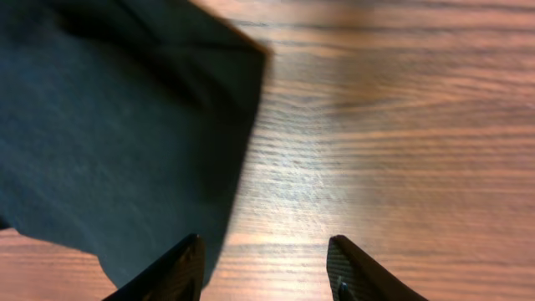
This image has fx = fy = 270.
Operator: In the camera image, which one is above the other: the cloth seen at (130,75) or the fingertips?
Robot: The cloth seen at (130,75) appears above the fingertips in the camera image.
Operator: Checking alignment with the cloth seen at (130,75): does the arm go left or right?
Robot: The answer is left.
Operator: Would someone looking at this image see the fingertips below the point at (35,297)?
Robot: No.
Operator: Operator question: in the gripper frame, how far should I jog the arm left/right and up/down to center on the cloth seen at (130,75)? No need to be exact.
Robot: Shift 7 cm to the left and 5 cm up.
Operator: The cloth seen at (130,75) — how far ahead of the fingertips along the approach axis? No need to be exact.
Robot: The cloth seen at (130,75) is 6 cm ahead.
